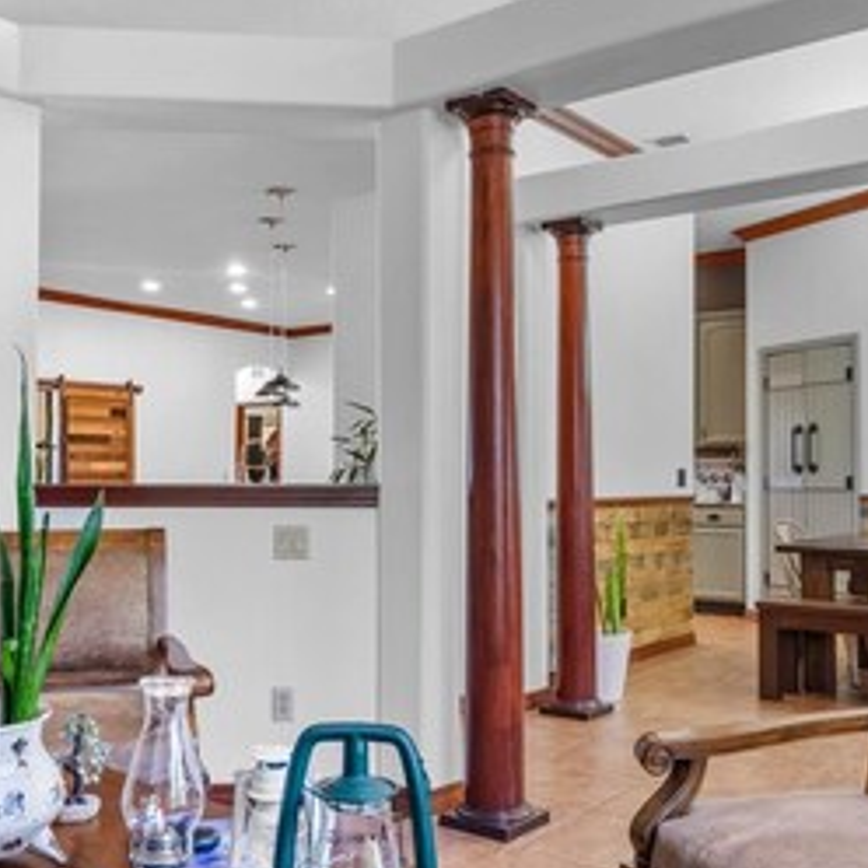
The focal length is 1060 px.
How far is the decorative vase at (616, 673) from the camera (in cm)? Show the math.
Edges: (614, 631), (614, 707)
Actual size ≈ 36.2 cm
Size in the image = 707 - 631 = 76 px
Depth = focal length * actual size / size in the image = 1060 * 36.2 / 76 = 504.9 cm
